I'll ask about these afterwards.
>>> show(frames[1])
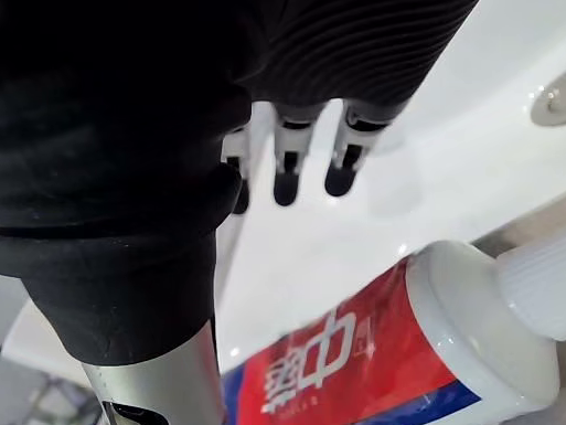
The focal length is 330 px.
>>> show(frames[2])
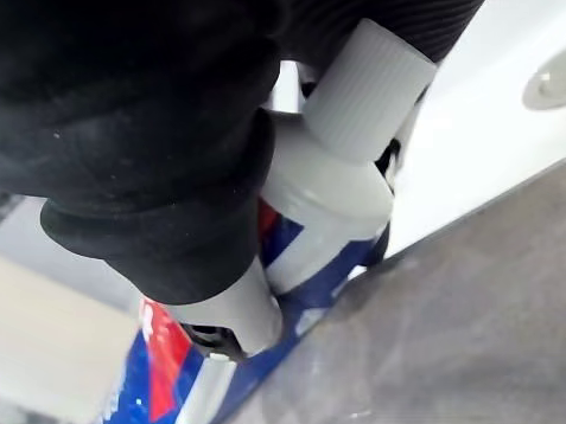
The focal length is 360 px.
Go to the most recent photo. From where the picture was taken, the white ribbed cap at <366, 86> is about 3.3 inches away.
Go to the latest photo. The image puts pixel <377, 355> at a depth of 4.1 inches.
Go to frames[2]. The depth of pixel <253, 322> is 3.7 inches.
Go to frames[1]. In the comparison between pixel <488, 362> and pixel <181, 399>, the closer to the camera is pixel <181, 399>.
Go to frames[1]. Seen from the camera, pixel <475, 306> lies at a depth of 4.3 inches.
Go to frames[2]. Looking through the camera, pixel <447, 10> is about 3.0 inches away.
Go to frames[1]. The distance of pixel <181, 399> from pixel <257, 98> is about 3.1 inches.
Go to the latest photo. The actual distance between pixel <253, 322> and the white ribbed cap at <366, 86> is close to 2.6 inches.
